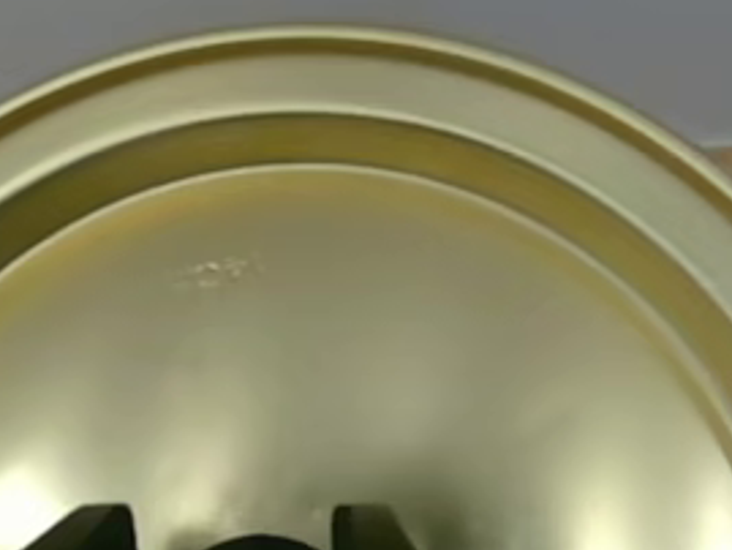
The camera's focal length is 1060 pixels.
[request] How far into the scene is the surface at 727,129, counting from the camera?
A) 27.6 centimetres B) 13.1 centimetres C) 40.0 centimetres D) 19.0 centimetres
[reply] A) 27.6 centimetres
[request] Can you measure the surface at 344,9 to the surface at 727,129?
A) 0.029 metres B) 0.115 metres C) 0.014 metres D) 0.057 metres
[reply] B) 0.115 metres
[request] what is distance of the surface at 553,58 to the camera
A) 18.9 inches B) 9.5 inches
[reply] B) 9.5 inches
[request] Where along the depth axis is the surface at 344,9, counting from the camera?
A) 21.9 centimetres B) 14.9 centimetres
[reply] A) 21.9 centimetres
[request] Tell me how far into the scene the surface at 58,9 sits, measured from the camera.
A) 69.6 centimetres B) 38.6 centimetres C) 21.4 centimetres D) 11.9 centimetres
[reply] C) 21.4 centimetres
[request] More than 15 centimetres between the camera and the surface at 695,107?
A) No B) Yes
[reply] B) Yes
